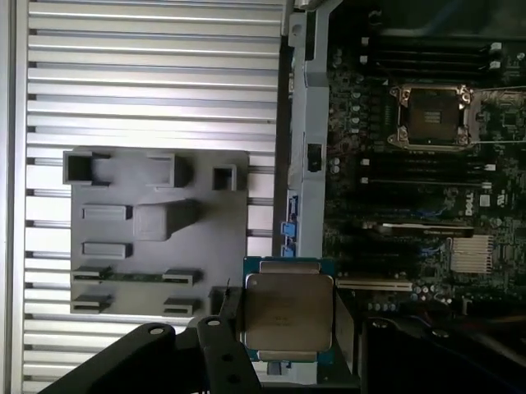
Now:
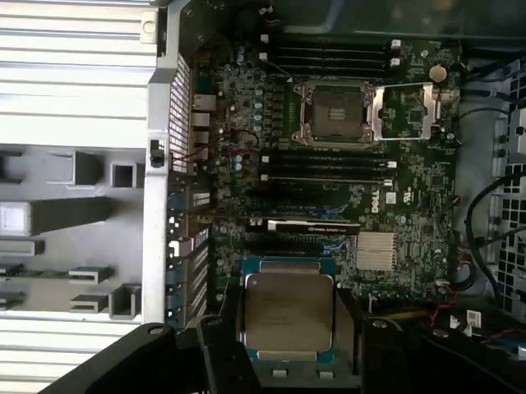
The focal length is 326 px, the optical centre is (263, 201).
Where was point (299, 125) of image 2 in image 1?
[395, 128]
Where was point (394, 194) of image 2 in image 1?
[487, 196]
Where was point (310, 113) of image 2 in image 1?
[406, 116]
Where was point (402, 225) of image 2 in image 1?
[496, 227]
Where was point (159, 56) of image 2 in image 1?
[307, 59]
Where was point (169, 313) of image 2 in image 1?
hidden
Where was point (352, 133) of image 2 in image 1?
[448, 136]
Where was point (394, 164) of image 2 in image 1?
[492, 167]
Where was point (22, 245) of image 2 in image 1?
[114, 248]
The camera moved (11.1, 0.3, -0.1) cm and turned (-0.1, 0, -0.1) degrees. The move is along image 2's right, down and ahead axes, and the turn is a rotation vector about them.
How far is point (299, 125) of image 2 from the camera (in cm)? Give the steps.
Same point in image 1: (395, 128)
Lens distortion: small
With the camera's turn undone = (395, 128) rotated by (0.1, 0, 0.1) degrees = (395, 128)
Shift in x = 395 - 299 = 96 px
Pixels from centre = 395 - 263 = 132 px
Depth = (focal length × move right - pixels from centre × move ahead) / shift = (326 × 11.1 - 132 × (-0.1)) / 96 = (3618.6 - (-13.2)) / 96 = 3631.8 / 96 = 37.8 cm
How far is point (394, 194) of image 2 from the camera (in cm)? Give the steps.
Same point in image 1: (487, 196)
Lens distortion: small
With the camera's turn undone = (487, 196) rotated by (0.1, 0, 0.1) degrees = (487, 196)
Shift in x = 487 - 394 = 93 px
Pixels from centre = 487 - 263 = 224 px
Depth = (focal length × move right - pixels from centre × move ahead) / shift = (326 × 11.1 - 224 × (-0.1)) / 93 = (3618.6 - (-22.4)) / 93 = 3641 / 93 = 39.2 cm
